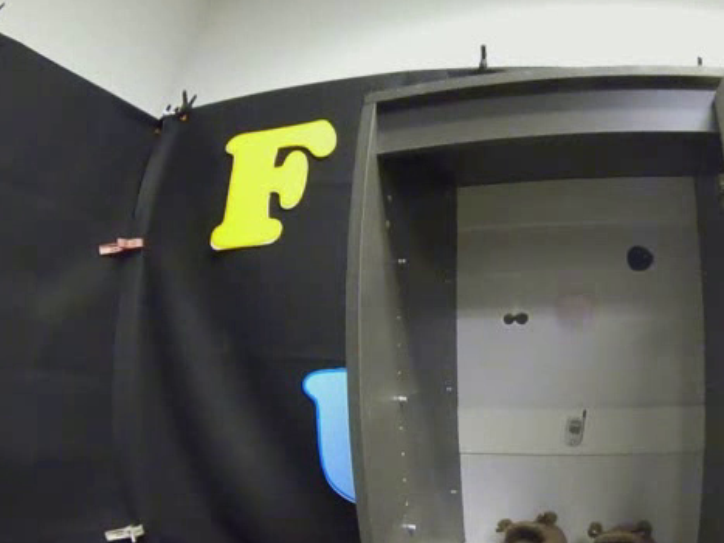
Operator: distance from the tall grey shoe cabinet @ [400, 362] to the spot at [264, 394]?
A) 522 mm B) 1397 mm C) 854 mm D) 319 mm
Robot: A
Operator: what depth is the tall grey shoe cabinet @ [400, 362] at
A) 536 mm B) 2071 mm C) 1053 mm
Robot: A
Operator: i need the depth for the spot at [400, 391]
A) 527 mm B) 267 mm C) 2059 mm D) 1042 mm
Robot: A
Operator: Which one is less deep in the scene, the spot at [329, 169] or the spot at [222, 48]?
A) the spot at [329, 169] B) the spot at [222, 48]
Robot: A
